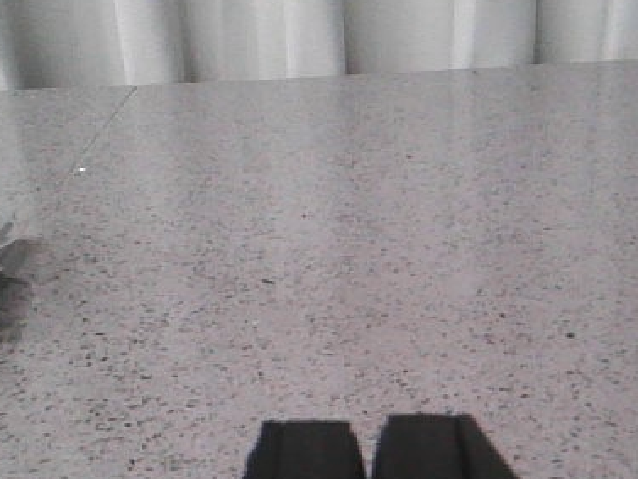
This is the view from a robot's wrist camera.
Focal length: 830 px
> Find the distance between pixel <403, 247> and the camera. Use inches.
That's 14.9 inches.
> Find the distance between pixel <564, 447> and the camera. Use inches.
That's 9.7 inches.
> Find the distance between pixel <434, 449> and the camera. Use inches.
That's 3.9 inches.
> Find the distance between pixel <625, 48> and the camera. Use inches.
That's 27.1 inches.
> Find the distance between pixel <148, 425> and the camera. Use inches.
That's 10.6 inches.
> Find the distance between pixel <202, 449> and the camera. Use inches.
That's 10.1 inches.
